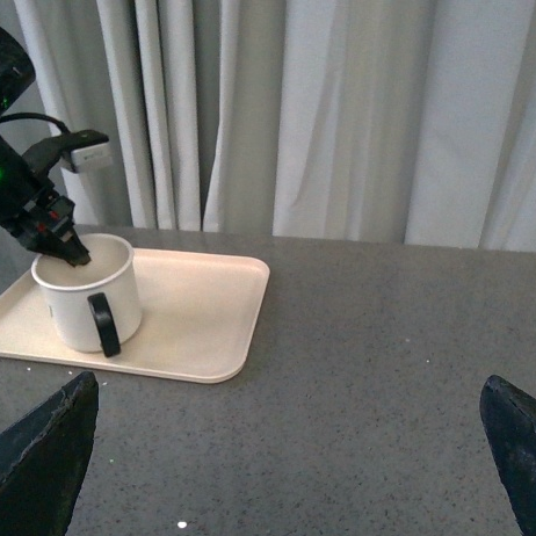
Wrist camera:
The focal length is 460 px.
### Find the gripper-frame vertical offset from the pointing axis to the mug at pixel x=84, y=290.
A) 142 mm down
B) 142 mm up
A) 142 mm down

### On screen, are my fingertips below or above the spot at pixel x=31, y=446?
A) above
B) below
A) above

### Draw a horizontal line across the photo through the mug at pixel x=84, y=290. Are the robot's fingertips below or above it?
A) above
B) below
B) below

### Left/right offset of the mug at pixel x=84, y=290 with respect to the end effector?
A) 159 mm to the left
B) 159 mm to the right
A) 159 mm to the left

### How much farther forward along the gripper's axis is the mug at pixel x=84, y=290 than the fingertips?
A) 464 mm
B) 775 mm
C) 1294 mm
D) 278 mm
D) 278 mm

